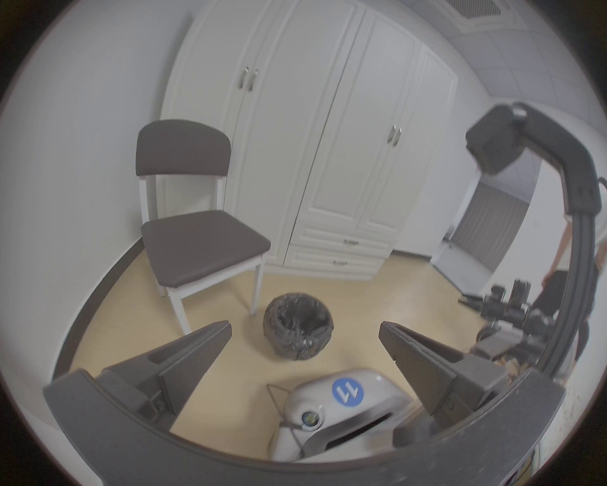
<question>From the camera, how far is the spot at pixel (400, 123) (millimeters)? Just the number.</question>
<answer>707</answer>
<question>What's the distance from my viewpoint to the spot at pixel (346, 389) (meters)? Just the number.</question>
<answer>0.363</answer>
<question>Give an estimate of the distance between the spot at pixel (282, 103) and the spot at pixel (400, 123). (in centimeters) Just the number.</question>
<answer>64.9</answer>
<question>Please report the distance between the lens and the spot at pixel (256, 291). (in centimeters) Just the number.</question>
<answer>69.2</answer>
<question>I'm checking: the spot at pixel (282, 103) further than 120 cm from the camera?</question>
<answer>No.</answer>
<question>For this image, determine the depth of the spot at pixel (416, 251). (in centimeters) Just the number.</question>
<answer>208.8</answer>
